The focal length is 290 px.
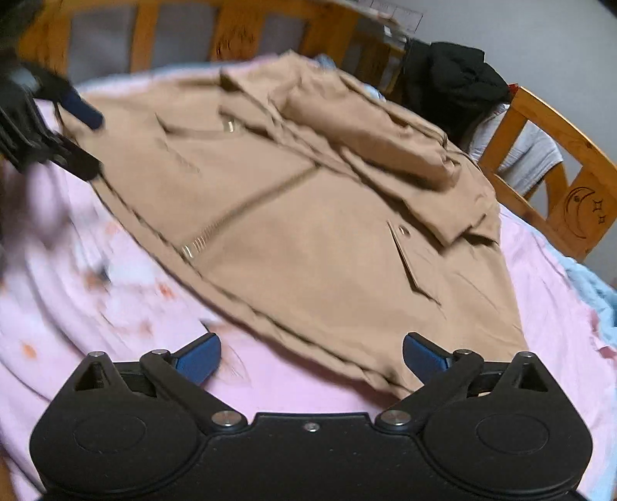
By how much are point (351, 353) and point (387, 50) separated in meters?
1.063

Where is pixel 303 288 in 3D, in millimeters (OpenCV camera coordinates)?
(-6, 17, 200)

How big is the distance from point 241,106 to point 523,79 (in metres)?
2.186

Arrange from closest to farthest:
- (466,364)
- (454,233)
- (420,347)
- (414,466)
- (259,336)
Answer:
(414,466) < (466,364) < (420,347) < (259,336) < (454,233)

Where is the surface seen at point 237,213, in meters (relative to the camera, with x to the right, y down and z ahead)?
(-0.056, -0.039, 0.211)

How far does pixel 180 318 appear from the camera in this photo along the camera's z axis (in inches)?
6.22

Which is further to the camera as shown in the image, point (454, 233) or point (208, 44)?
point (208, 44)

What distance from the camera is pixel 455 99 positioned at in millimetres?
683

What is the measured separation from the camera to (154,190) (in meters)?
0.199

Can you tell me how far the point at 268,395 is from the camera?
145 millimetres

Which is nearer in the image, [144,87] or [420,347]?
[420,347]

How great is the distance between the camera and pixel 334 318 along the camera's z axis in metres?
0.191

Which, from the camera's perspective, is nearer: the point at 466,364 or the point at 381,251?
the point at 466,364

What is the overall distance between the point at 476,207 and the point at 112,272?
1.468 ft

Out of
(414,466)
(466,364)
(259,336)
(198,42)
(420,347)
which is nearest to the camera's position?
(414,466)

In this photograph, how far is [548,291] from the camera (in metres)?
0.320

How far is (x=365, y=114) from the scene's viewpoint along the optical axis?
1.256 ft

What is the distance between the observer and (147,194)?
195mm

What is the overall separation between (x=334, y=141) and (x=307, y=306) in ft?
0.834

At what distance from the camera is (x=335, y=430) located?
5.4cm

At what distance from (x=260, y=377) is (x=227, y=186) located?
0.158 metres

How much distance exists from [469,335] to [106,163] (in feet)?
1.141

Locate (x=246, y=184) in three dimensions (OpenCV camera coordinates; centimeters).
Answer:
(-5.9, -7.2, 24.6)
